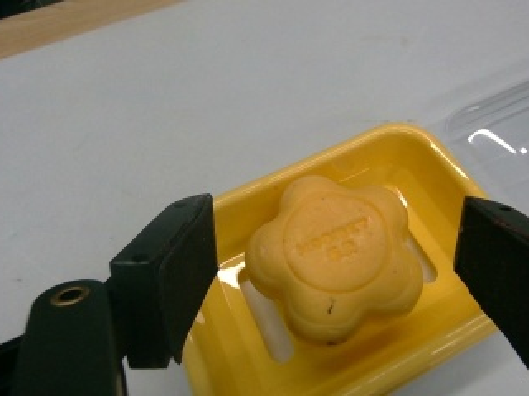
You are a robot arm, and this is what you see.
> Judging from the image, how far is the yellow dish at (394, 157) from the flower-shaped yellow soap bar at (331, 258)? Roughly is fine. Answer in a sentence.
The flower-shaped yellow soap bar at (331, 258) lies at a distance from the yellow dish at (394, 157) of about 7 cm.
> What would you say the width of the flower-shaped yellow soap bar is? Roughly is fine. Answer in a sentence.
The flower-shaped yellow soap bar measures 6 cm across.
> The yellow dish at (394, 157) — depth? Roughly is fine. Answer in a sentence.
The picture puts the yellow dish at (394, 157) at a depth of 17 cm.
